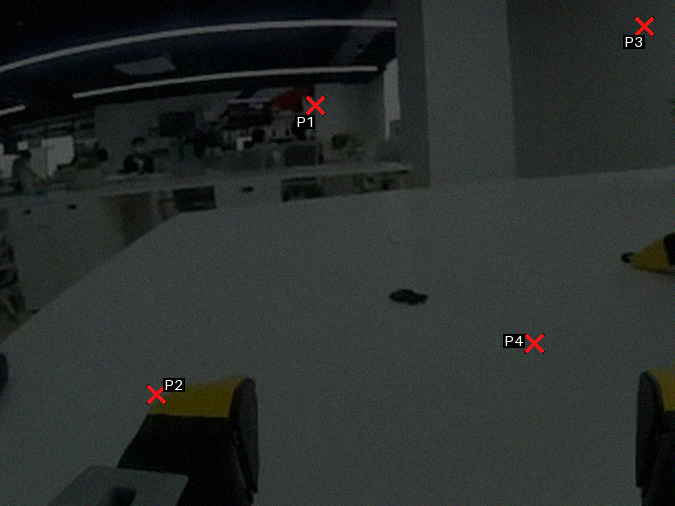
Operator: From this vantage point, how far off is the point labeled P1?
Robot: Roughly 18 ft.
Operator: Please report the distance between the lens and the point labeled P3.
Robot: Approximately 6 ft.
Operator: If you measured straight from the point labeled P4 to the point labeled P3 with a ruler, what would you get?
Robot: Straight line: 10 ft.
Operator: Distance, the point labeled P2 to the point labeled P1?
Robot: Close to 18 ft.
